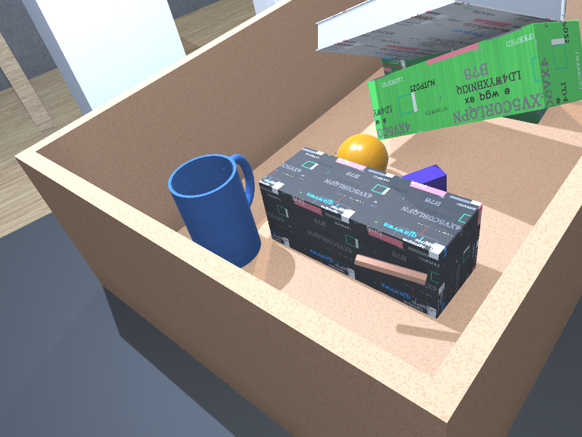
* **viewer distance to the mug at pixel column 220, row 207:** 452 millimeters.
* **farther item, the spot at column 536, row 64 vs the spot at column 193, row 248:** The spot at column 536, row 64.
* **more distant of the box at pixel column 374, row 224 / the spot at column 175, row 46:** The spot at column 175, row 46.
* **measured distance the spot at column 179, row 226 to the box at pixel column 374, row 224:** 259 millimeters.
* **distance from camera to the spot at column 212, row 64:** 527 millimeters.
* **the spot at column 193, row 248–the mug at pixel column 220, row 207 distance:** 168 millimeters.
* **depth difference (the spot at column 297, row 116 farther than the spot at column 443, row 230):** 278 millimeters.
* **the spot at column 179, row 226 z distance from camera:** 568 millimeters.
